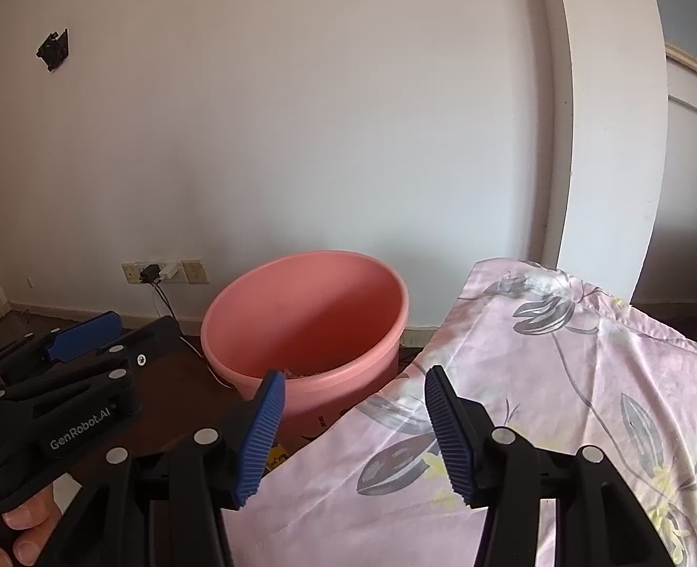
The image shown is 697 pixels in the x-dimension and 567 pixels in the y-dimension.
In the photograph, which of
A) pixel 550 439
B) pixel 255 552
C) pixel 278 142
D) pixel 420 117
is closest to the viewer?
pixel 255 552

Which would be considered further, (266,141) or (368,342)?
(266,141)

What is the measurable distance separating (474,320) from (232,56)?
765 mm

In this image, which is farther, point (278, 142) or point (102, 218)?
point (102, 218)

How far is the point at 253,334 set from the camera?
41.6cm

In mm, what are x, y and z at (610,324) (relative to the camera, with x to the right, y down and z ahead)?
(289, 44, 266)

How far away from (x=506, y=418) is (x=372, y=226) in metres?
0.625

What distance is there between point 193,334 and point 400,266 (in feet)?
2.776

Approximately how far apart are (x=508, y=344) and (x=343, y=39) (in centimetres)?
66.3

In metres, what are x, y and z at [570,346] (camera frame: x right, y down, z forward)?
(0.228, 0.064, 0.268)

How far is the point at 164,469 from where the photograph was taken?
0.060 metres

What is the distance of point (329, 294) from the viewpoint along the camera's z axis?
44.7 centimetres

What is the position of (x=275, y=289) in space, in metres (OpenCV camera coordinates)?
(-0.100, 0.008, 0.432)

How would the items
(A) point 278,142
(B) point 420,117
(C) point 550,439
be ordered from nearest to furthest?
(C) point 550,439
(B) point 420,117
(A) point 278,142

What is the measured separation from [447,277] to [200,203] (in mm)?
720

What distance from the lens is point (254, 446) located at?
0.252ft

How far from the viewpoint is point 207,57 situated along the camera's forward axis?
594 millimetres

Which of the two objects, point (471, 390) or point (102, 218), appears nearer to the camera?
point (471, 390)

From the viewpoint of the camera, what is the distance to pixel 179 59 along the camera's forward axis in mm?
600

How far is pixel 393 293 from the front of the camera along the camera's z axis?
1.152 ft

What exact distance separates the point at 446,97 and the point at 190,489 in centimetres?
73.1

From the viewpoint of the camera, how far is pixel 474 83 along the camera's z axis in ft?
1.802

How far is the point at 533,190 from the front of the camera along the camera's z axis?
64.7 centimetres
